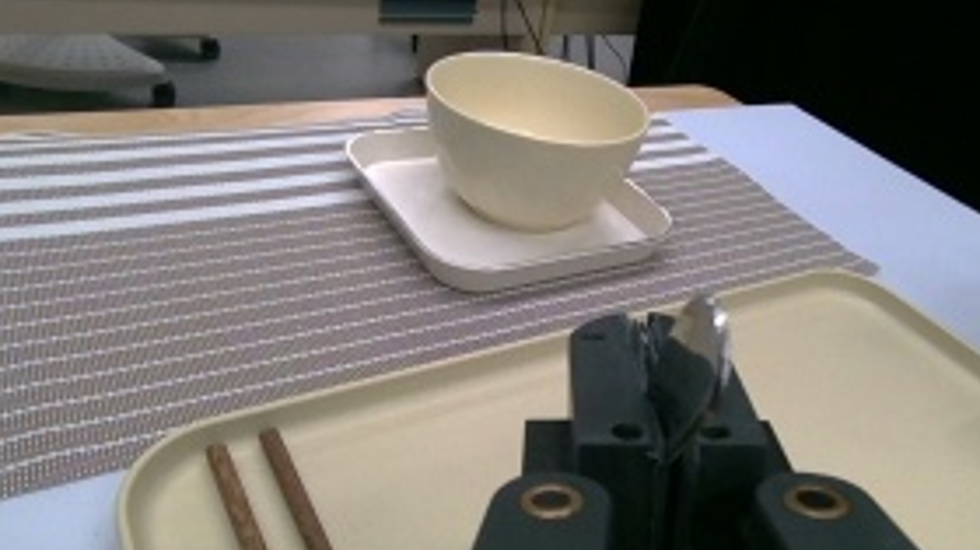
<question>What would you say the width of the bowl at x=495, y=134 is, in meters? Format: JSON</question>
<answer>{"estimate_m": 0.102}</answer>
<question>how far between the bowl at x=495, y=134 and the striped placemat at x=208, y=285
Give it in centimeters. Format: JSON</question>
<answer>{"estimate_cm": 14.5}</answer>
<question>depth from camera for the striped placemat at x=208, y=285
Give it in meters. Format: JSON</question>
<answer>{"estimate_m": 0.332}</answer>
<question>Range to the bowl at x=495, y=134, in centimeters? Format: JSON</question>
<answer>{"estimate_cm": 35.6}</answer>
